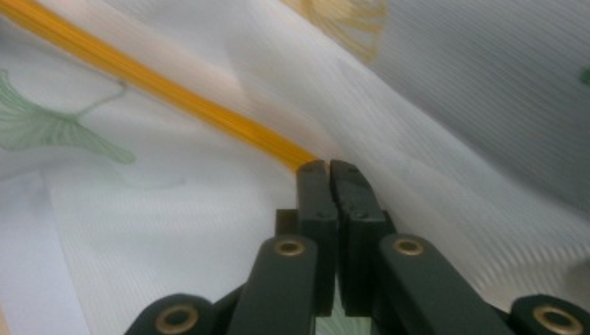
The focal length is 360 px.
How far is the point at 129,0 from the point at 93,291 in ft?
0.32

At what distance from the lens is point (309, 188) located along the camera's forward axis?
3.32 inches

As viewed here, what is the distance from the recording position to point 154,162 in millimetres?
127

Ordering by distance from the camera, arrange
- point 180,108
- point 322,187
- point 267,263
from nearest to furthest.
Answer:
1. point 267,263
2. point 322,187
3. point 180,108

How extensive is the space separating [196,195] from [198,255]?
21 millimetres

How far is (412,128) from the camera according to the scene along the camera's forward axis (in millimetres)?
96

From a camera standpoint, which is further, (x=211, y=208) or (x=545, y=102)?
(x=211, y=208)

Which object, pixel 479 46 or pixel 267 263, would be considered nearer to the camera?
pixel 267 263

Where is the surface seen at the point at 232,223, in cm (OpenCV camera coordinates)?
(-2.1, 1.9, 12.2)

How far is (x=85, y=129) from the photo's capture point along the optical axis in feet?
0.41

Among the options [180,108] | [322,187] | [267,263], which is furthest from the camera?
[180,108]

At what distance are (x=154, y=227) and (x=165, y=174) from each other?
0.066 feet

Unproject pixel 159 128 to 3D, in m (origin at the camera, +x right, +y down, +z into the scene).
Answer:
(-0.046, -0.013, 0.119)

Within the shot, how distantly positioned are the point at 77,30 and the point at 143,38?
21mm

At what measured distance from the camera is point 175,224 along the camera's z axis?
12.7 cm

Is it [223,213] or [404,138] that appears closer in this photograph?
[404,138]

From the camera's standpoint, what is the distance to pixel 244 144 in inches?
4.43

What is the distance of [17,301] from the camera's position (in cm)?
14.2

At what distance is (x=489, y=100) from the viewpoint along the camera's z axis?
0.10 m

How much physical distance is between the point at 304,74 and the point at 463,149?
47 millimetres

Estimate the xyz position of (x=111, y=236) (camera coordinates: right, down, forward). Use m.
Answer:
(-0.068, 0.025, 0.131)

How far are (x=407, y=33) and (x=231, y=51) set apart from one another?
0.05 m

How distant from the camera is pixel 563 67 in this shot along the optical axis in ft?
0.29
